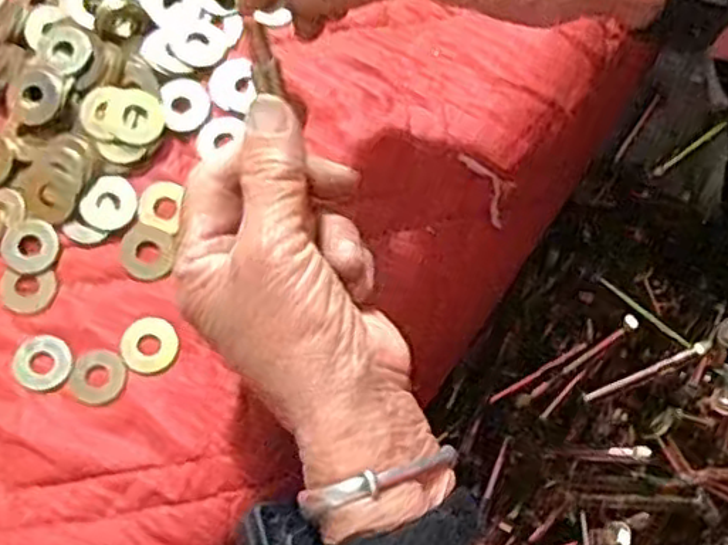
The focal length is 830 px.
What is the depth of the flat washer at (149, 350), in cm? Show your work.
Edge pixels: (119, 346), (180, 346)
Real size ≈ 2.7 cm
Size in the image = 180 − 119 = 61 px
Depth = focal length × real size / size in the image = 830 × 2.7 / 61 = 36.7 cm
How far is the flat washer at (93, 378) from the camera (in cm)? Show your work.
Edge pixels: (67, 380), (128, 380)
Real size ≈ 2.6 cm
Size in the image = 128 − 67 = 61 px
Depth = focal length × real size / size in the image = 830 × 2.6 / 61 = 35.4 cm
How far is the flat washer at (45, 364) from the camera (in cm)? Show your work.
Edge pixels: (11, 365), (73, 365)
Real size ≈ 2.7 cm
Size in the image = 73 − 11 = 62 px
Depth = focal length × real size / size in the image = 830 × 2.7 / 62 = 36.1 cm
